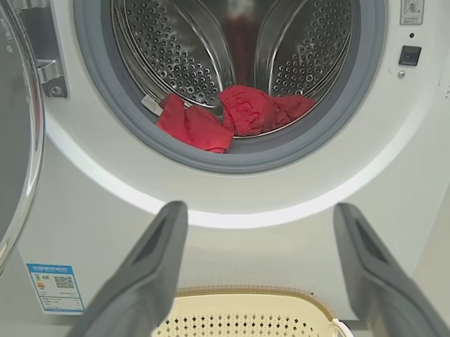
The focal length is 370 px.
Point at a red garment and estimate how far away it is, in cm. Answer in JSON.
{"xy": [191, 124], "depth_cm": 46.7}
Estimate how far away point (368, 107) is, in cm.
41.8
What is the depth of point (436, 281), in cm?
78.2
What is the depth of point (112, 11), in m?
0.41
